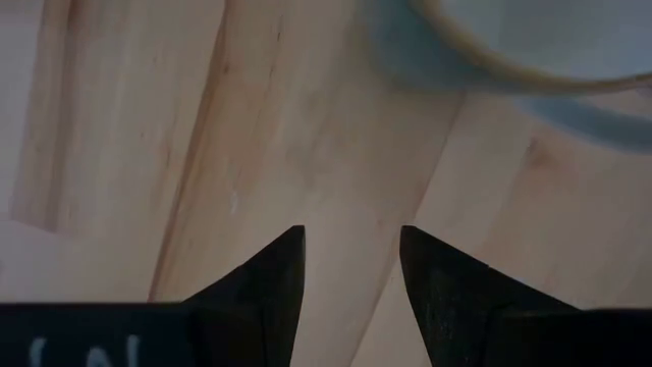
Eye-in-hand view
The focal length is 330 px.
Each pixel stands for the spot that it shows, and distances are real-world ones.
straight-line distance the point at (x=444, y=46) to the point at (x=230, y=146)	133 millimeters
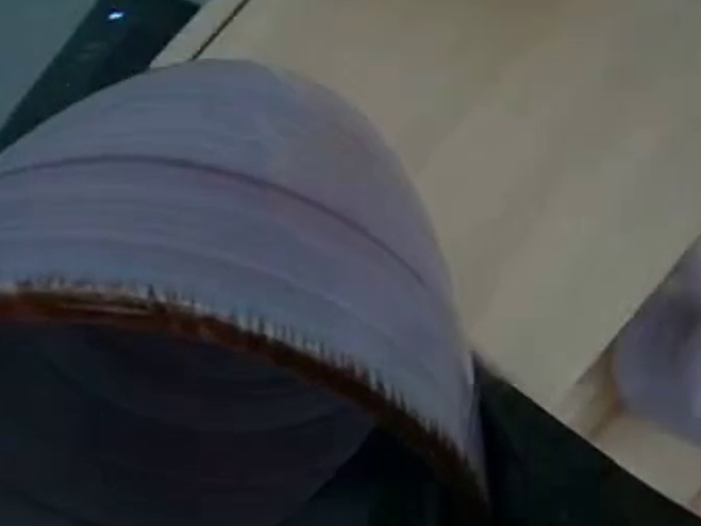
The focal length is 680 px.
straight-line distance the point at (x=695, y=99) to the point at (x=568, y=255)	84 millimeters
